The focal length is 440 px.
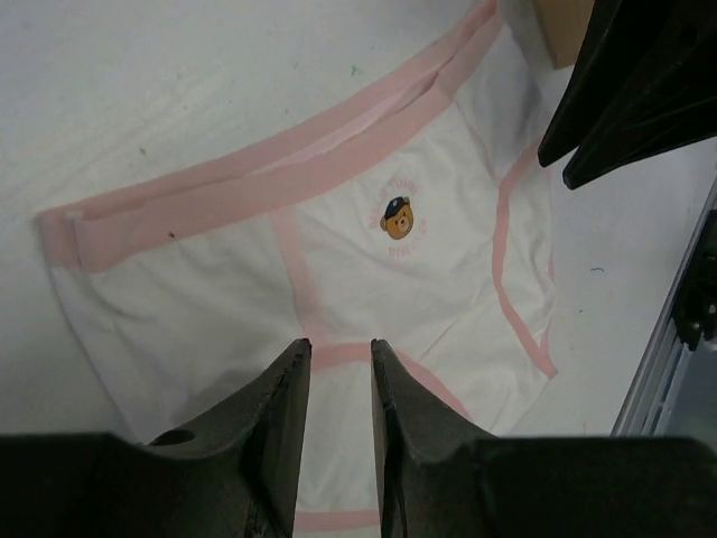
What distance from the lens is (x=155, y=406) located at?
154 mm

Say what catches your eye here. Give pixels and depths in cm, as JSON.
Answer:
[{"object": "cloth", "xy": [370, 270], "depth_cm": 21.4}]

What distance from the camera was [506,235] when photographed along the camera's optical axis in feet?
0.941

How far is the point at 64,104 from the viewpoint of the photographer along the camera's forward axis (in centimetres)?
13.7

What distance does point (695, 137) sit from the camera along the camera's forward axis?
0.706 ft

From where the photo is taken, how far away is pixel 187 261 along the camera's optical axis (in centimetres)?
16.1

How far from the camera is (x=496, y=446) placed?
0.033m

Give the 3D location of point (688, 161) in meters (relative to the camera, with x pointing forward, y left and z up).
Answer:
(0.529, -0.395, 0.136)

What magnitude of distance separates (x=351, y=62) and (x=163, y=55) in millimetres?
86

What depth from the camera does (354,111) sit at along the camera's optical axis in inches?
8.18

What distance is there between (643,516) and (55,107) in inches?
6.75

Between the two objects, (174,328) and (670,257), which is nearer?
(174,328)

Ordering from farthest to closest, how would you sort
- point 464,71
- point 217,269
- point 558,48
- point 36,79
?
point 558,48 → point 464,71 → point 217,269 → point 36,79

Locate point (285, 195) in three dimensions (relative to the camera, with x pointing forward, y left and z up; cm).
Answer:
(18.5, 3.4, 3.3)

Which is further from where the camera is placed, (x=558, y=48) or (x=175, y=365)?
(x=558, y=48)

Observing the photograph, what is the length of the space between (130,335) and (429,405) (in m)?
0.111

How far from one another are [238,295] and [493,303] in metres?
0.167

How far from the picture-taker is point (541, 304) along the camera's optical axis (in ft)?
1.033
